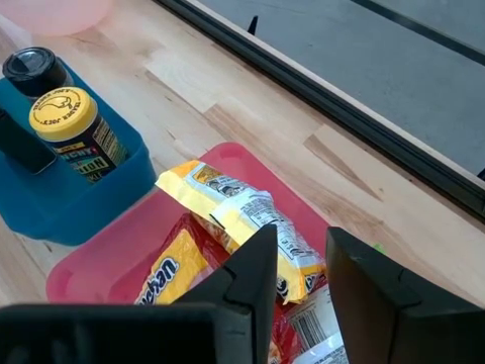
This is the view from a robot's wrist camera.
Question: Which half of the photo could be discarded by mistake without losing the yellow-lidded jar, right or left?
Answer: Right.

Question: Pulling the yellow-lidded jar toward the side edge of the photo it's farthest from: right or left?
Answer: Right.

